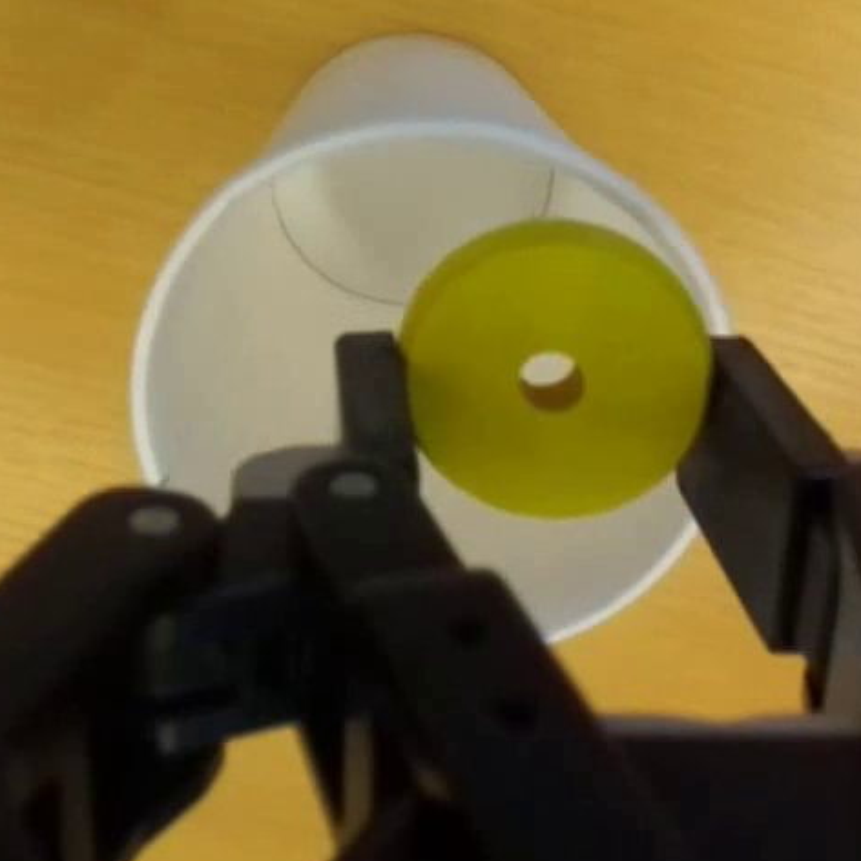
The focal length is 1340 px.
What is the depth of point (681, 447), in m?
0.158
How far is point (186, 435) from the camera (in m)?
0.204
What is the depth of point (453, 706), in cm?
8.9
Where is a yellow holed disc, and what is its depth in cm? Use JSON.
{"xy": [557, 347], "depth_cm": 15.6}
